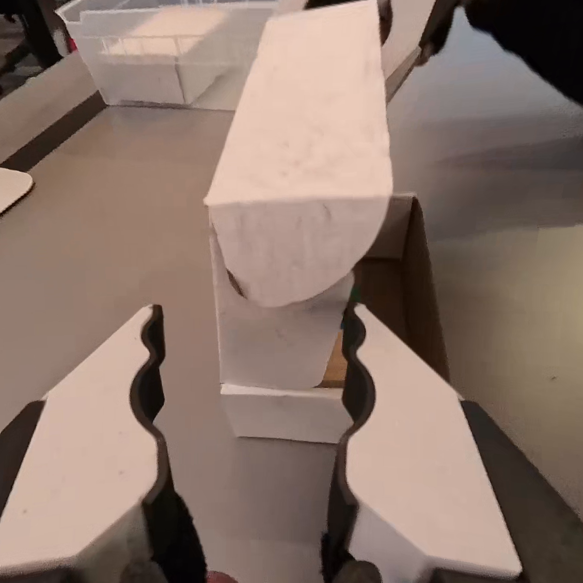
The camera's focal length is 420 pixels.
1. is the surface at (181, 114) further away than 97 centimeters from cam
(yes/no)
No.
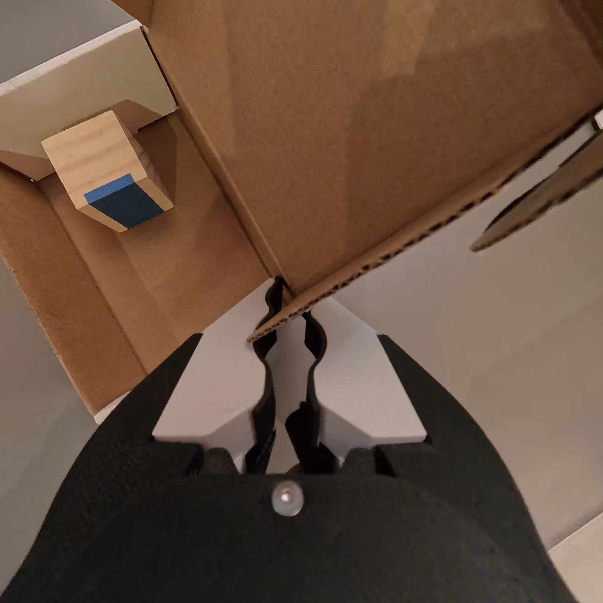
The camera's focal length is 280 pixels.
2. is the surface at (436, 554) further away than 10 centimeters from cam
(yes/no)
No.
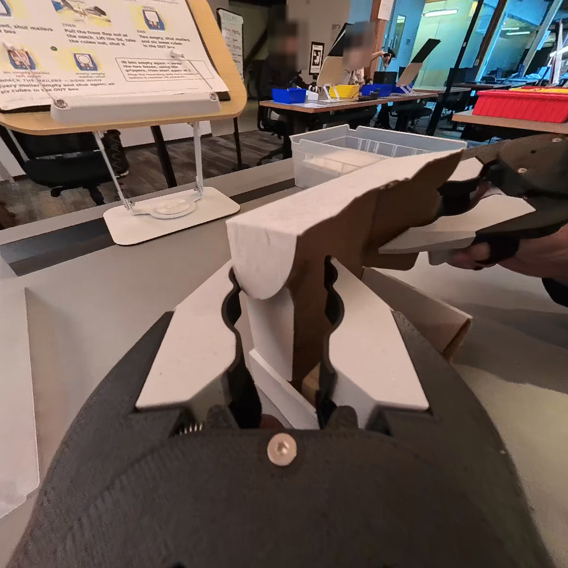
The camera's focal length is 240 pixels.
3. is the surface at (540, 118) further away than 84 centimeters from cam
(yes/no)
Yes.
